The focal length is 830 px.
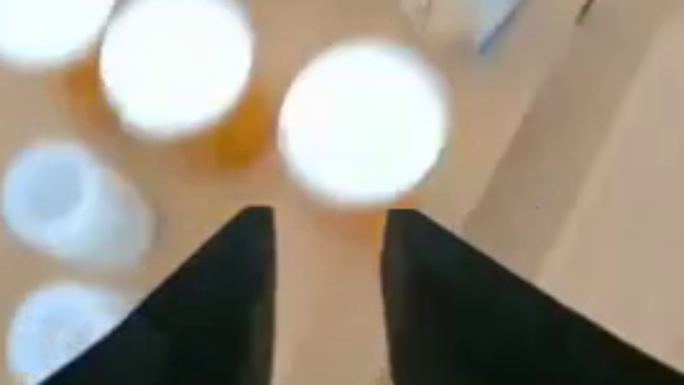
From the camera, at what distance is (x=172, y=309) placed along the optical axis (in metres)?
0.075

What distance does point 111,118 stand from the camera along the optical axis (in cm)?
30.1

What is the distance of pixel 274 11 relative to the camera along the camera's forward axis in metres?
0.308

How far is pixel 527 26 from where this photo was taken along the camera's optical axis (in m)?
0.303

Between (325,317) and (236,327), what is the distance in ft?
0.692

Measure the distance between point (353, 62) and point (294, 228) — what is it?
75 millimetres

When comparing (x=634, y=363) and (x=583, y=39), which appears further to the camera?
(x=583, y=39)

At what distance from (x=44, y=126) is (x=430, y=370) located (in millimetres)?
248

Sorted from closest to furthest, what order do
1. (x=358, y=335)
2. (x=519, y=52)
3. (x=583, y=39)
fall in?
(x=358, y=335) < (x=519, y=52) < (x=583, y=39)

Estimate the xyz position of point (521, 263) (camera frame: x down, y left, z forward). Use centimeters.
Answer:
(3.4, -8.8, 43.1)

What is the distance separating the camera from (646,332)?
42.1 cm

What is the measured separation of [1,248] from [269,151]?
103mm

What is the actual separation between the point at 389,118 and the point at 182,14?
0.070 meters

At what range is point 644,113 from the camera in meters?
0.447

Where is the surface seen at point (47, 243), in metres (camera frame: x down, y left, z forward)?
(0.015, 0.087, 0.237)

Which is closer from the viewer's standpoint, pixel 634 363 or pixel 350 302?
pixel 634 363

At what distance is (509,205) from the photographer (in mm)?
438

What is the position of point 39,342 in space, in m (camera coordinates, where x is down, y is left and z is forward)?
(0.042, 0.085, 0.229)

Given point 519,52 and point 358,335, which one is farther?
point 519,52

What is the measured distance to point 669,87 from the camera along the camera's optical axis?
17.67 inches

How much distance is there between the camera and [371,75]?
236 millimetres

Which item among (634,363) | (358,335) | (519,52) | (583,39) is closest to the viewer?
(634,363)

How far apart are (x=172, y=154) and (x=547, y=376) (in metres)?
0.243
